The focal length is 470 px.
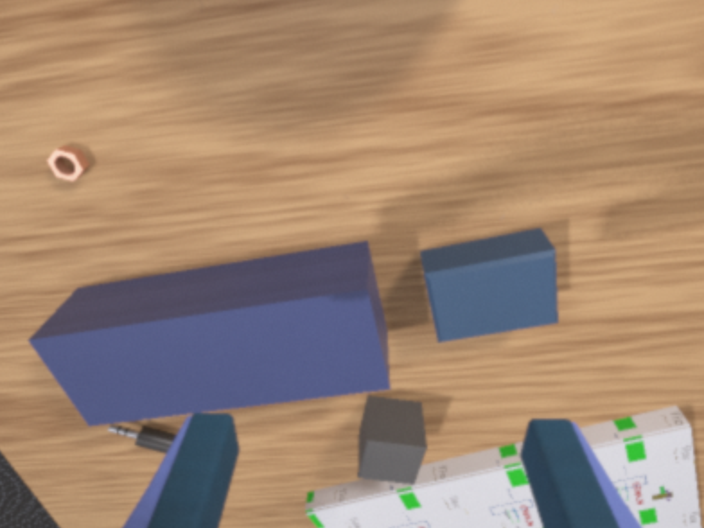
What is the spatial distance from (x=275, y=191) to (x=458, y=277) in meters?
0.07

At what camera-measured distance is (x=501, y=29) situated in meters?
0.13

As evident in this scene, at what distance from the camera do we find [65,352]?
0.16 metres

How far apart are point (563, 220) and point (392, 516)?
0.17 m

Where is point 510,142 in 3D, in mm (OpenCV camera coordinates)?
(52, -39, 149)

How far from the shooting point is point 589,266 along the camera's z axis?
17.2 cm

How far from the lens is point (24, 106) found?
0.15m

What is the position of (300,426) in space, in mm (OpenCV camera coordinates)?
(-24, 77, 225)

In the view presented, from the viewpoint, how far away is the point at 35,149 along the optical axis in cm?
15.6

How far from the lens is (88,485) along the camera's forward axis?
25.5 cm

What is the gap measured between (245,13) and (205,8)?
0.01 metres

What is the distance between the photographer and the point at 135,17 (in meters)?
0.13

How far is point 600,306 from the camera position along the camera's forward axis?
0.597ft

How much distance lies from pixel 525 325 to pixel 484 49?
9.3 cm
